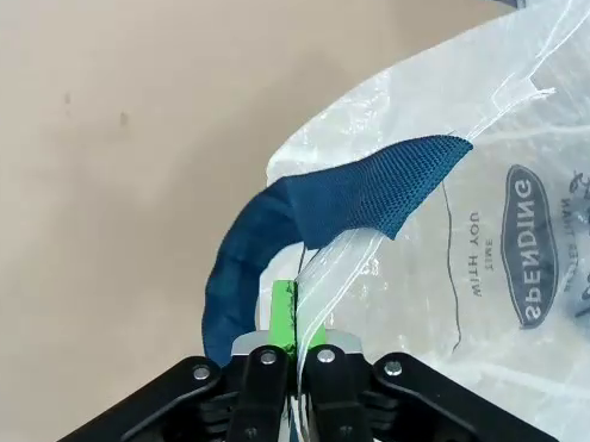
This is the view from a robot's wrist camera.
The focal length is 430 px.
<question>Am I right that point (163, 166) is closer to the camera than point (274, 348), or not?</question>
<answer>No.</answer>
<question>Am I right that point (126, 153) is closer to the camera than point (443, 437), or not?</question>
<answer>No.</answer>
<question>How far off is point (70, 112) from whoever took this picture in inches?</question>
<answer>13.8</answer>
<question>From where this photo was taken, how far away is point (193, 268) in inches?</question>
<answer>15.5</answer>
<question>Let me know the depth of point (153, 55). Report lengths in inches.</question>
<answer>14.4</answer>
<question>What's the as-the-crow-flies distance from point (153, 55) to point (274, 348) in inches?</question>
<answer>13.4</answer>
